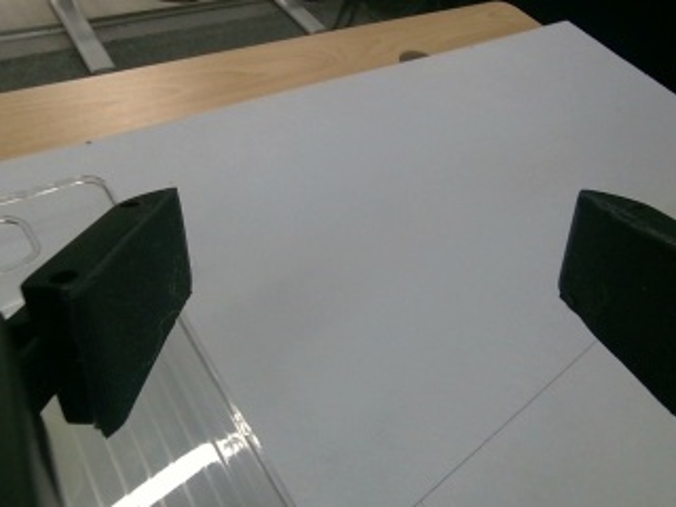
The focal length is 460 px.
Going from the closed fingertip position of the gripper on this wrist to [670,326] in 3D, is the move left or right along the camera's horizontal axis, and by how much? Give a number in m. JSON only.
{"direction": "right", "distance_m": 0.047}

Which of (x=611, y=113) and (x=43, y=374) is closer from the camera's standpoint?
(x=43, y=374)

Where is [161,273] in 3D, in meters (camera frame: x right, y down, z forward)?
(-0.034, 0.004, 0.088)

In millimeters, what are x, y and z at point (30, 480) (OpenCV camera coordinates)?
(-29, 22, 44)

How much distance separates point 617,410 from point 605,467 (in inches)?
1.52

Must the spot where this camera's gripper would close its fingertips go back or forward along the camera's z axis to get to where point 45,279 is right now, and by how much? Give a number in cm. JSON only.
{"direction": "back", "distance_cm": 4.1}

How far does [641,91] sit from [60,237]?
1.963ft

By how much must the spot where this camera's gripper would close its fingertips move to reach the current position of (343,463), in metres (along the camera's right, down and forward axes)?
(-0.004, 0.105, 0.111)

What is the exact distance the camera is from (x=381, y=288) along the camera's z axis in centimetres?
28.6

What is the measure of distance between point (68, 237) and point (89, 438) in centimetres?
11.9

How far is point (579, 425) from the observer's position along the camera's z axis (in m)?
0.26

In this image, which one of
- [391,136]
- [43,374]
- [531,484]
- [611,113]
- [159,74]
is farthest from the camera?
[611,113]

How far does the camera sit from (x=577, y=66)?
1.731ft

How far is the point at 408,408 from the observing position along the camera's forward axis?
242 millimetres

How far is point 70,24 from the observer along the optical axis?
1.47m

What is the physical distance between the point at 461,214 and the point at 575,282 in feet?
0.82

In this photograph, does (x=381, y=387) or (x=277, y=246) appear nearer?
(x=381, y=387)

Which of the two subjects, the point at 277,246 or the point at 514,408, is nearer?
the point at 514,408

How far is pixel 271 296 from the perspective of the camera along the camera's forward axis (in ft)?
0.88

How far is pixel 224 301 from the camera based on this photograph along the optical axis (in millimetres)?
260

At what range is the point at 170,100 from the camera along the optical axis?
0.39 meters

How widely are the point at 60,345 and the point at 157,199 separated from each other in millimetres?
34

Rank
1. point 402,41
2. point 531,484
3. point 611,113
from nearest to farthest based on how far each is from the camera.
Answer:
point 531,484 → point 611,113 → point 402,41

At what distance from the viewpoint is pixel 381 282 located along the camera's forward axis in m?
0.29

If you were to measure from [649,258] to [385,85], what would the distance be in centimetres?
38.3

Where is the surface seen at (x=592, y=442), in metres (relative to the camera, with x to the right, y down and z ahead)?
(0.142, 0.106, 0.251)

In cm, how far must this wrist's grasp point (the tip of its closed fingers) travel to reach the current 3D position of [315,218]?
20.5
